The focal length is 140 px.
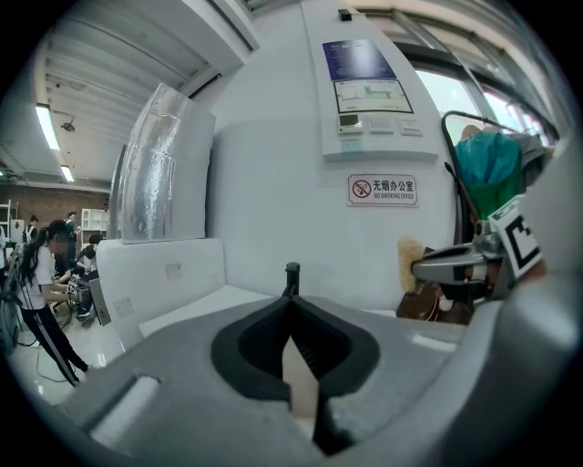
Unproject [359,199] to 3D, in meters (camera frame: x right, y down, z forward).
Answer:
(0.240, -0.112, 0.448)

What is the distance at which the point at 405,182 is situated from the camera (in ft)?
1.272

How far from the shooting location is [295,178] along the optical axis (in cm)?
52.4

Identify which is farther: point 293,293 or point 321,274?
point 321,274

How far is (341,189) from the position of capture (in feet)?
1.539

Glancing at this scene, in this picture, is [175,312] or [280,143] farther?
[280,143]

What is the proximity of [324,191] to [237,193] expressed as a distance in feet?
1.307

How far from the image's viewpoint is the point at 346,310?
82 mm

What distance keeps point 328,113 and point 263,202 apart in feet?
1.471

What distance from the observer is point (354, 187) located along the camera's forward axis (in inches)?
17.83

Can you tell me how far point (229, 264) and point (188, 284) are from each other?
21.4 cm

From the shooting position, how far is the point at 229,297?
1.674 feet

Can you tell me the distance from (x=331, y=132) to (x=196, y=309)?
80.6cm

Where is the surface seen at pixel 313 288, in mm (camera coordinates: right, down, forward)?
(87, 221, 501)

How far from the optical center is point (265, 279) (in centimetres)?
56.5

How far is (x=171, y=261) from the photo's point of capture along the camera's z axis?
0.397 meters

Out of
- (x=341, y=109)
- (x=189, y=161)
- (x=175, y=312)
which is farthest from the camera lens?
(x=189, y=161)

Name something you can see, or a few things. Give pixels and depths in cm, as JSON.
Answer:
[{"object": "black handle", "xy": [292, 276], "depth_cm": 40.8}]
